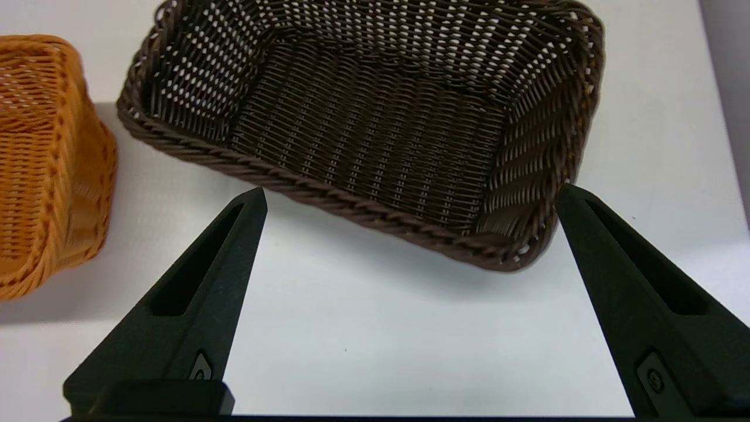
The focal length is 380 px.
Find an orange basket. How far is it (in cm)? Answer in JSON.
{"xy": [58, 150], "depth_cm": 26.8}
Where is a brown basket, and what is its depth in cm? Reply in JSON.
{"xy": [399, 110], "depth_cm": 34.8}
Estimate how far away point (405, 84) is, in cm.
35.3
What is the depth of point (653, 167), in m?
0.332
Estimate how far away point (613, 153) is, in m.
0.336
